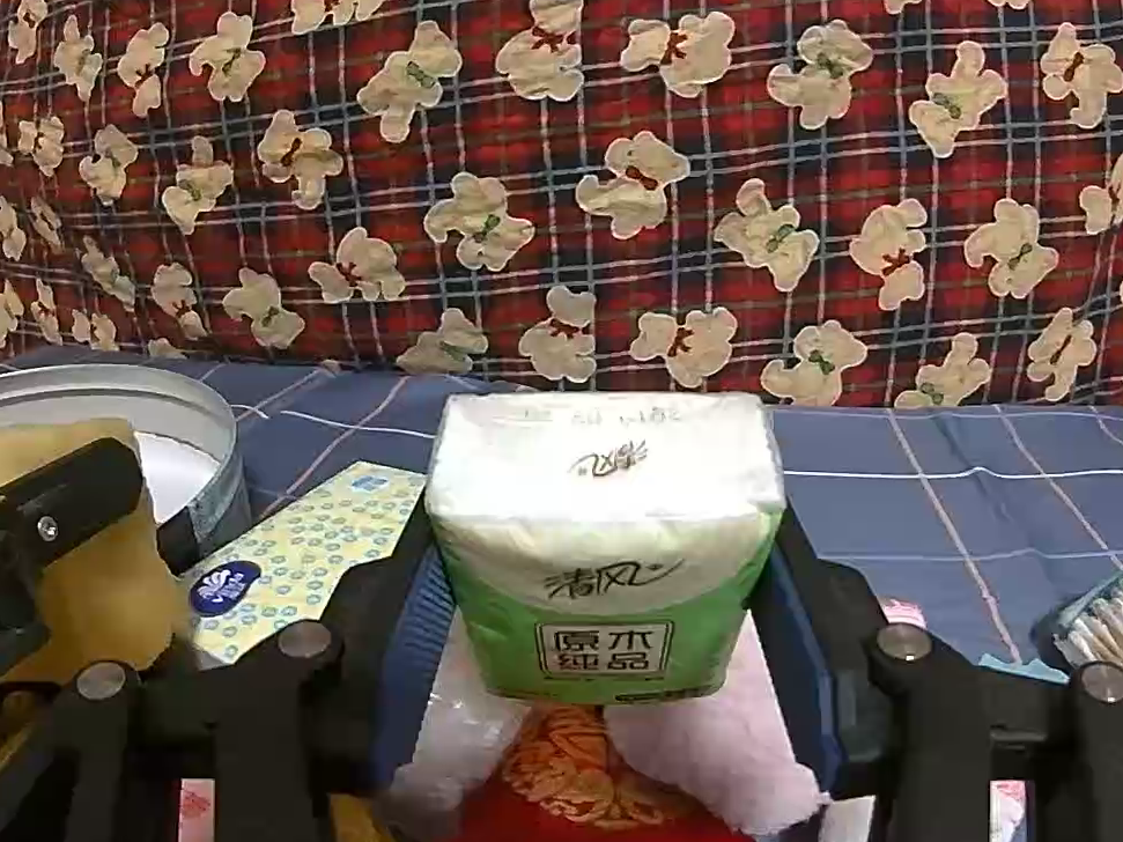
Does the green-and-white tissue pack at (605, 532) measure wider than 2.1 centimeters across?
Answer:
Yes.
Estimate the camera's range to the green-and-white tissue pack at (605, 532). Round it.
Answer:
Approx. 9 centimeters.
